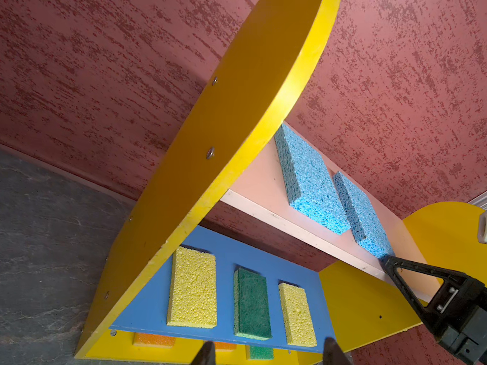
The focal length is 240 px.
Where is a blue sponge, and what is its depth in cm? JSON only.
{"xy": [366, 226], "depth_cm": 29.8}
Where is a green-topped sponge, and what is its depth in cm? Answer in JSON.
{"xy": [251, 307], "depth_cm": 44.8}
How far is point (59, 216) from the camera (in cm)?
46.7
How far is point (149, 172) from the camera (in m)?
0.56
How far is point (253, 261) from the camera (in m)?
0.55
